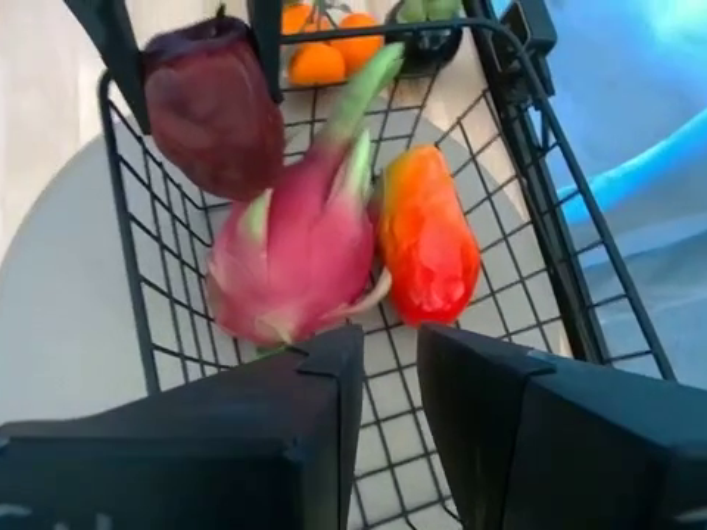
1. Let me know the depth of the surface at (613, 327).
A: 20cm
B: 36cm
B
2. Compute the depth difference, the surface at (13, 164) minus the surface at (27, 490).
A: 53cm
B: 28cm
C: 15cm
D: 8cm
B
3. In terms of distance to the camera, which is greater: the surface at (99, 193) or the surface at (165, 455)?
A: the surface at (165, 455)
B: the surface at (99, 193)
B
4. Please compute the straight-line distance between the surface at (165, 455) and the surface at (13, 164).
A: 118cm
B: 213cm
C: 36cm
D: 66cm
C
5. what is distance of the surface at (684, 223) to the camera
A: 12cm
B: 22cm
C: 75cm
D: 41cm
C
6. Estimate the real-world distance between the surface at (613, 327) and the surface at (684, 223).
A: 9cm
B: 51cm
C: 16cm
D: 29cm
B
